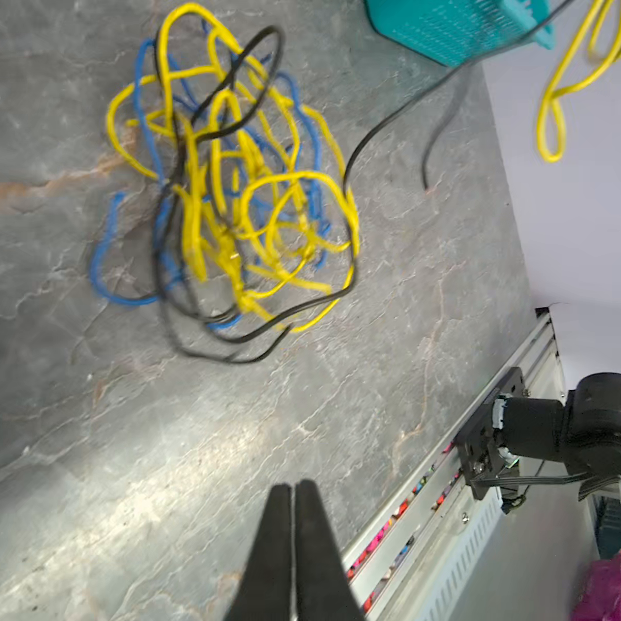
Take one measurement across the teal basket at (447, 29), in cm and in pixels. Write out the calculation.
True span ≈ 15.2 cm
Edge pixels: (380, 33), (525, 33)
Apparent span = 525 − 380 = 145 px
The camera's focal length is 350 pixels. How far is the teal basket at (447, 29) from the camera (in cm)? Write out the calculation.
Distance from the camera = focal length × true span ÷ apparent span = 350 × 15.2 ÷ 145 = 36.7 cm
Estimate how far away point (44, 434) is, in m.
0.15
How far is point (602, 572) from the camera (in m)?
0.55
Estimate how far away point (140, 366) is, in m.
0.17
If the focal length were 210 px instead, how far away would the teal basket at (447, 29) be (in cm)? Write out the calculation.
Distance from the camera = focal length × true span ÷ apparent span = 210 × 15.2 ÷ 145 = 22.0 cm
